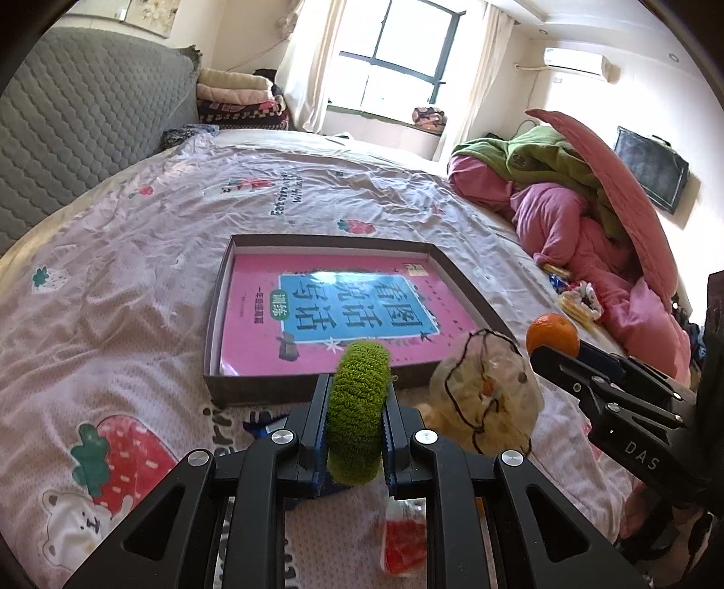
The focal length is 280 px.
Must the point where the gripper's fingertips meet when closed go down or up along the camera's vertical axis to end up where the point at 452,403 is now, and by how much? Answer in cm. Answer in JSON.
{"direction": "down", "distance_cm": 3.3}

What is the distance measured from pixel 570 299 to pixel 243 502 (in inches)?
24.07

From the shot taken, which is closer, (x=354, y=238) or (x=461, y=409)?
(x=461, y=409)

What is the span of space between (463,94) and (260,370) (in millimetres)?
3288

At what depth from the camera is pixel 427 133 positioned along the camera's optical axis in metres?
2.556

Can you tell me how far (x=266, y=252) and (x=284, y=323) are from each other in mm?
137

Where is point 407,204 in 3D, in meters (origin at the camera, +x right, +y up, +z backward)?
(0.123, 0.262, -0.648)

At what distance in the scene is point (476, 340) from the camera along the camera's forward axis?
20.0cm

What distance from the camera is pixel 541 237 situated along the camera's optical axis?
0.622m

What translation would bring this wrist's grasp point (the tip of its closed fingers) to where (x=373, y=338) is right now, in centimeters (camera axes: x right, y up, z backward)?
(1.6, 0.7, -14.7)

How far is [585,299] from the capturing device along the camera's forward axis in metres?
0.481

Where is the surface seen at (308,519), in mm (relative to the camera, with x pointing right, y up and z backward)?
(-32, -135, -141)

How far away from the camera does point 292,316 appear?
0.282 meters

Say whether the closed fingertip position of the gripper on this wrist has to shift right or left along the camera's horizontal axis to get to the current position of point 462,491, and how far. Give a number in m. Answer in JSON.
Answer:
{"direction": "right", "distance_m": 0.024}

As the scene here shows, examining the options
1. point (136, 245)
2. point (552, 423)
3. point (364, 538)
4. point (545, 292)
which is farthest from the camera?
point (545, 292)

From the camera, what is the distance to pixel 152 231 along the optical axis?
0.329 metres

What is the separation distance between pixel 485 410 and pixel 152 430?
241 mm

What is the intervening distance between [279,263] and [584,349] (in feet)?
1.123

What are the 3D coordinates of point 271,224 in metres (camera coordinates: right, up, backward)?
(-0.142, 0.143, -0.430)

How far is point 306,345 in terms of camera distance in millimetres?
254

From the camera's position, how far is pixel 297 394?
0.202 metres

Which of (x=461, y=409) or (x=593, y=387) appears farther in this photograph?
(x=461, y=409)

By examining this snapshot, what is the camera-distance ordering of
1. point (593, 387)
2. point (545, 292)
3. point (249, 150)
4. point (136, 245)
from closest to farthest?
point (593, 387) → point (136, 245) → point (545, 292) → point (249, 150)

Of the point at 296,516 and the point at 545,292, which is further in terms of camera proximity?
the point at 545,292

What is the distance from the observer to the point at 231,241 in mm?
328

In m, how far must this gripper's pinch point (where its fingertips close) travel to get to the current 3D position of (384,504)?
0.104

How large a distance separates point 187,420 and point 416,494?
6.94 inches
